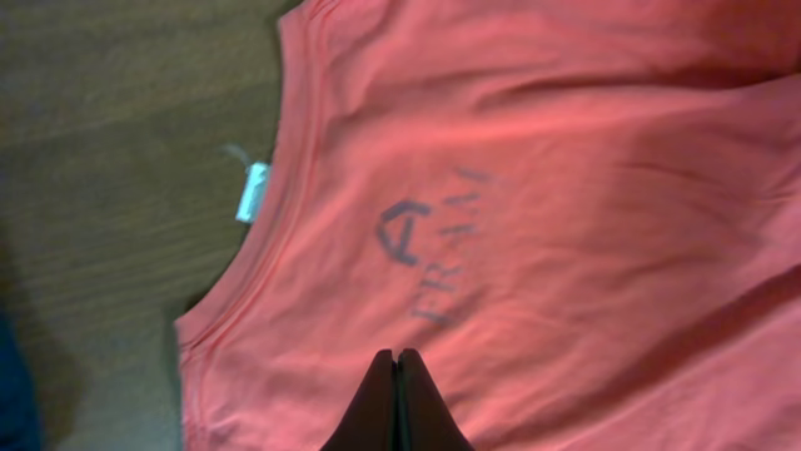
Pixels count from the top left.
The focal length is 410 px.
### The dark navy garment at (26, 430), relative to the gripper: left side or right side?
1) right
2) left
2

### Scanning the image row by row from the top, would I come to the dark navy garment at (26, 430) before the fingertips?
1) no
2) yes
1

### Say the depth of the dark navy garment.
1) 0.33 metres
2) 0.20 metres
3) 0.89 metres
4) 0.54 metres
2

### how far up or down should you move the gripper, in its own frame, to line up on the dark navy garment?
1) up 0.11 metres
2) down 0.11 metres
2

